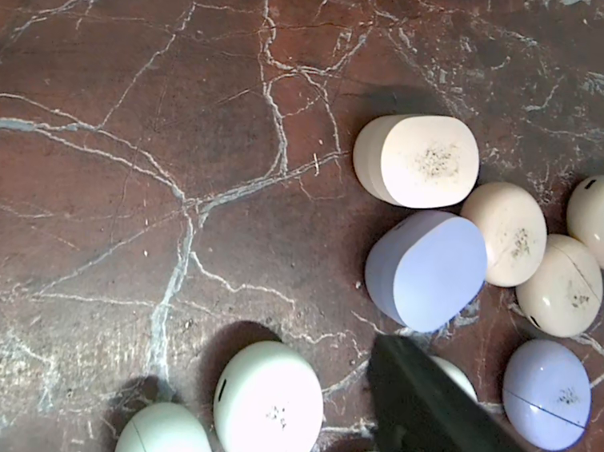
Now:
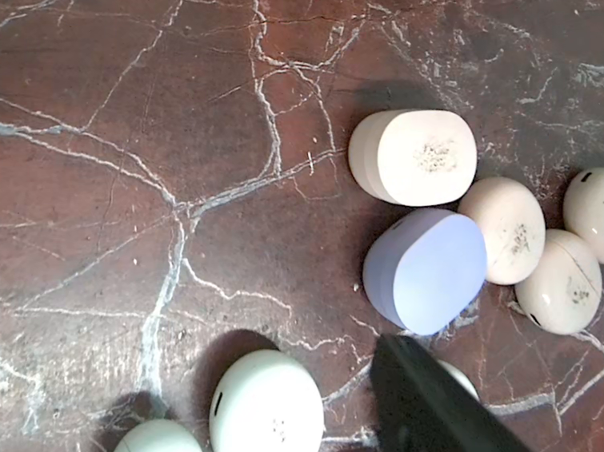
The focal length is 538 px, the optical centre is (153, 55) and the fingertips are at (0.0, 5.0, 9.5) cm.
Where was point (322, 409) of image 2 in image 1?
[322, 400]
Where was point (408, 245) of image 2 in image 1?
[408, 246]
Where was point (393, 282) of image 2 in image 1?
[393, 281]
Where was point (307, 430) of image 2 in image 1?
[307, 418]
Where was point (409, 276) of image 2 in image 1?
[408, 276]
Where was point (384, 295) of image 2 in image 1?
[384, 293]
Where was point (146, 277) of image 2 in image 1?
[155, 268]
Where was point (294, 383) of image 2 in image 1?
[296, 374]
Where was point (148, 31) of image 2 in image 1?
[161, 35]
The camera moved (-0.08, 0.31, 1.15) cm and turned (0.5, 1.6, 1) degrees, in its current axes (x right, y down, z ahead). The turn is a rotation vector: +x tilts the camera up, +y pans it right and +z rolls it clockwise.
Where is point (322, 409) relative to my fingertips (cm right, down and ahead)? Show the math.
In image 1: (322, 400)
Lens distortion: small
With the camera's turn undone = (322, 400) rotated by (-0.5, -1.6, -1) degrees = (313, 401)
Shift in x = 313 - 322 = -9 px, too small to triangulate
Estimated depth ≈ 22.8 cm
Right of the camera ≈ 7.2 cm
Down from the camera ≈ 14.1 cm
Offset = (right, down, depth) - fingertips = (7.2, 14.1, 22.8) - (0.0, 5.0, 9.5) = (7.2, 9.1, 13.3) cm
Is that point where the fingertips would close? no
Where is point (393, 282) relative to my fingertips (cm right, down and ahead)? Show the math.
In image 1: (393, 281)
Lens distortion: small
With the camera's turn undone = (393, 281) rotated by (-0.5, -1.6, -1) degrees = (380, 280)
Shift in x = 380 - 393 = -13 px
Pixels from centre = 380 - 153 = 227 px
Depth = (focal length * move right - pixels from centre * move ahead) / shift = (538 * (-0.08) - 227 * 1.15) / (-13) = (-43.04 - 261.05) / (-13) = -304.09 / (-13) = 23.4 cm
Right of the camera ≈ 10.4 cm
Down from the camera ≈ 9.3 cm
Offset = (right, down, depth) - fingertips = (10.4, 9.3, 23.4) - (0.0, 5.0, 9.5) = (10.4, 4.3, 13.9) cm
Is that point where the fingertips would close? no
